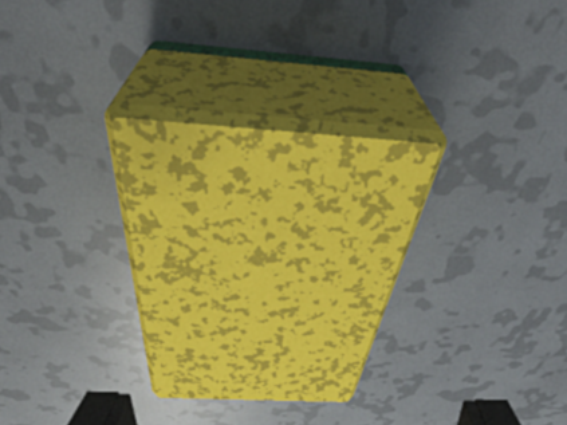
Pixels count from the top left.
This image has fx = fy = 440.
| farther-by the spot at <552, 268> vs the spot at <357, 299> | 5.3 centimetres |
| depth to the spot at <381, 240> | 10.5 centimetres |
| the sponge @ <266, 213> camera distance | 10.0 centimetres |
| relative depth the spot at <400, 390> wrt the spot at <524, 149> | 8.9 centimetres |
